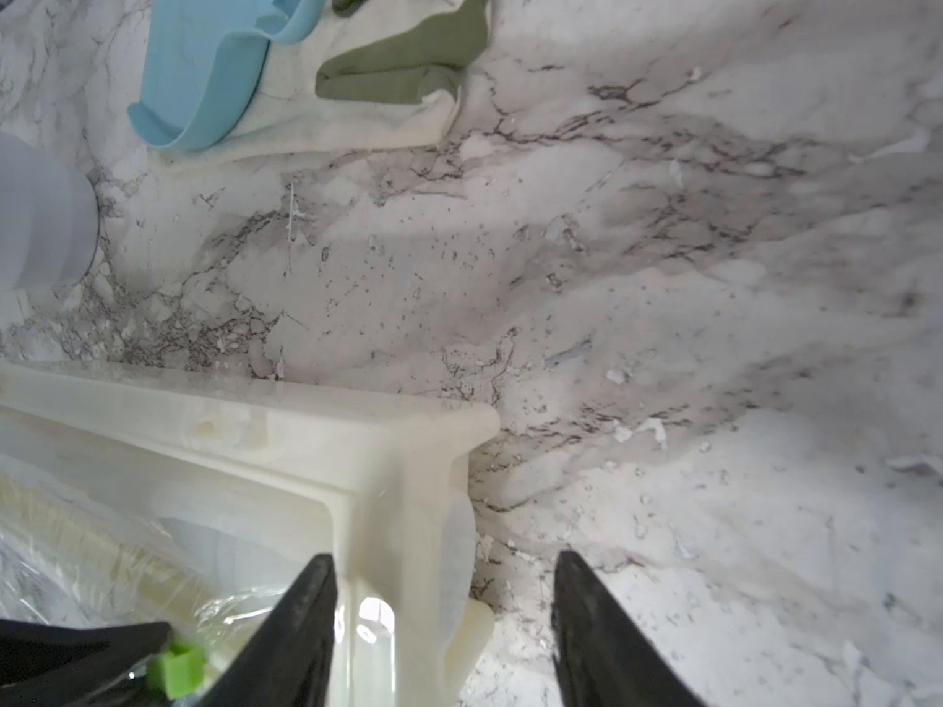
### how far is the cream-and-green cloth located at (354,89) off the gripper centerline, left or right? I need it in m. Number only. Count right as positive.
-0.038

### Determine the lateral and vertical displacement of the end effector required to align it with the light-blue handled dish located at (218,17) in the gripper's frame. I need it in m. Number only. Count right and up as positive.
(-0.127, 0.138)

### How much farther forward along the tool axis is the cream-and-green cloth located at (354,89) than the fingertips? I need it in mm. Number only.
155

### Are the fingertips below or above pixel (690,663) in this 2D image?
above

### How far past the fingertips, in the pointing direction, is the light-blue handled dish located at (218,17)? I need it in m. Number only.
0.230

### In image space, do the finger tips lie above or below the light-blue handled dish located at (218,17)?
below

